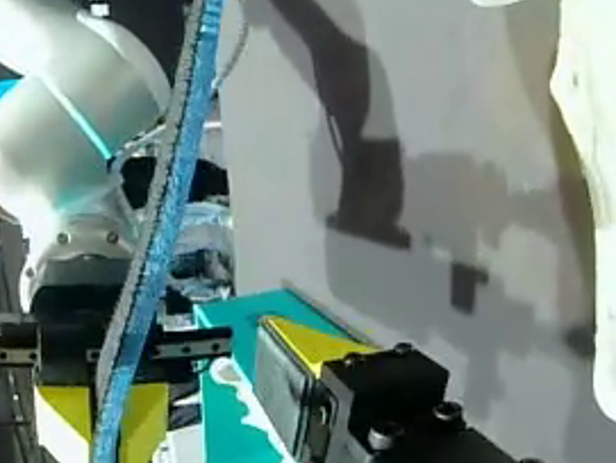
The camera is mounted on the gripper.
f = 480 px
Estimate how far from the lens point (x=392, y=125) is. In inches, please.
16.9 in
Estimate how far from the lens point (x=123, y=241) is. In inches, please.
12.0 in
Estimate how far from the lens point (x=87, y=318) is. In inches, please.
8.2 in
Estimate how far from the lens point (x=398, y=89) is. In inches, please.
16.1 in
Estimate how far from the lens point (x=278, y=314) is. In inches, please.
25.0 in
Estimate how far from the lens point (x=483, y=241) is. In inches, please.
13.8 in
